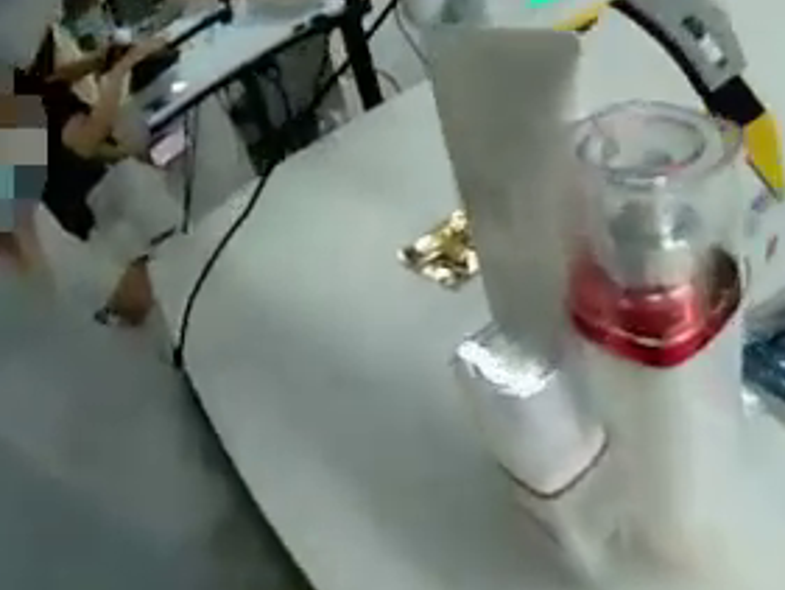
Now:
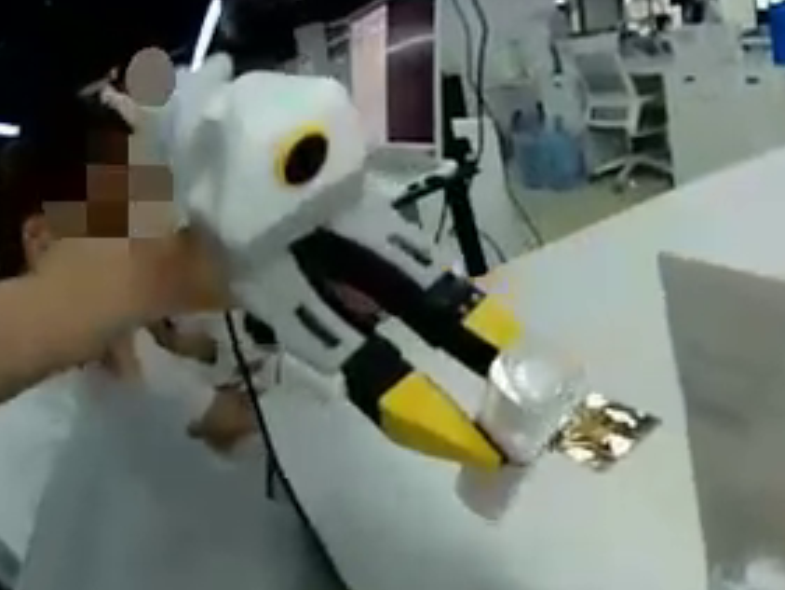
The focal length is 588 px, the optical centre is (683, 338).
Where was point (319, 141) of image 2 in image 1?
moved
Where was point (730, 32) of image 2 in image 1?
out of view
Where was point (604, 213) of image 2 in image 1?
hidden
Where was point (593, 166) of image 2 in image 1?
hidden
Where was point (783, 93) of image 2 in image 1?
out of view
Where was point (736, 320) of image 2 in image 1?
[488, 79]
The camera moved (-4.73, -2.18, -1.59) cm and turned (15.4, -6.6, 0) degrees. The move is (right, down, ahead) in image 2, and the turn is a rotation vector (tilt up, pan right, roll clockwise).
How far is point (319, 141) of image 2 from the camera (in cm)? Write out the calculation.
Same point in image 1: it moved, so can't triangulate
Depth by eye ≈ 18.1 cm
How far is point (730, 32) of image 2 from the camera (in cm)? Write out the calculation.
Same point in image 1: out of view, so can't triangulate
Depth by eye ≈ 285.8 cm
